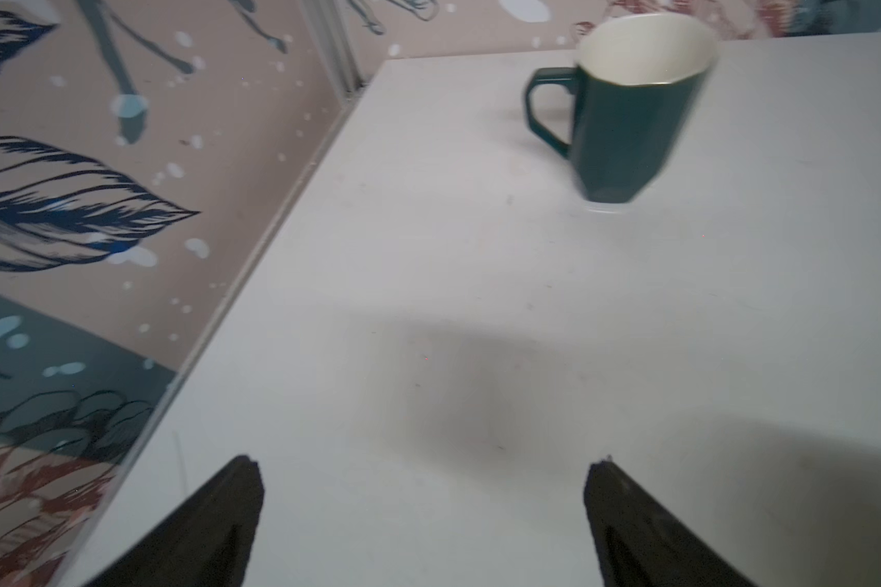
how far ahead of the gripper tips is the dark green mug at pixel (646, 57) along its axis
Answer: Approximately 23.6 centimetres.
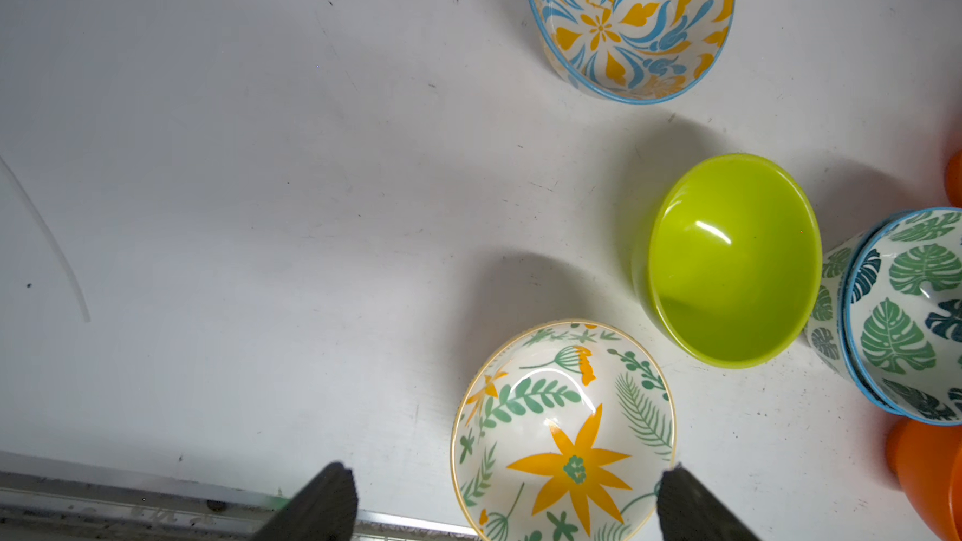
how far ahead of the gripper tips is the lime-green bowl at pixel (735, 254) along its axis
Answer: Approximately 15.7 centimetres.
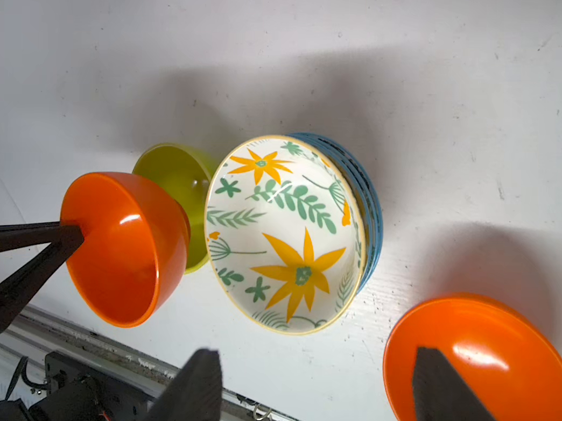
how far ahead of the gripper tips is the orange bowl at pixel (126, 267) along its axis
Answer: Approximately 16.6 centimetres.
